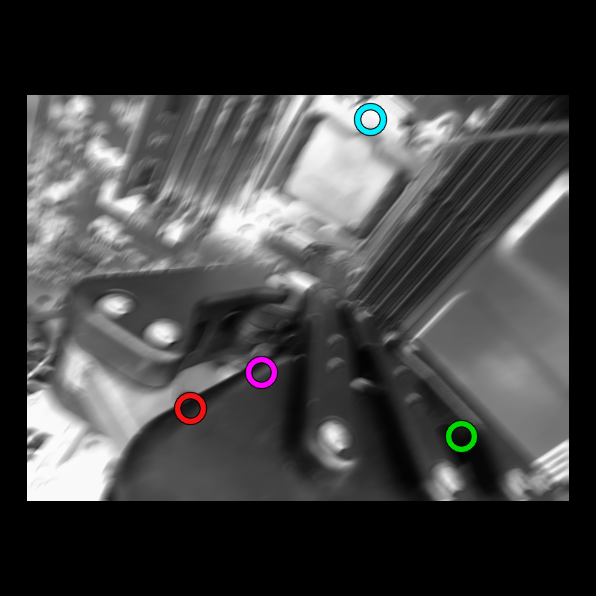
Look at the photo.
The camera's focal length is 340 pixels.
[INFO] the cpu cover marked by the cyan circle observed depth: 149 millimetres
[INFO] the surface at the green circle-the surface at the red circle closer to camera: the surface at the red circle
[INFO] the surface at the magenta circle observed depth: 80 millimetres
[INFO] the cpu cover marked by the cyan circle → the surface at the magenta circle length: 127 millimetres
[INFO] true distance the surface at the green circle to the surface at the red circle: 78 millimetres
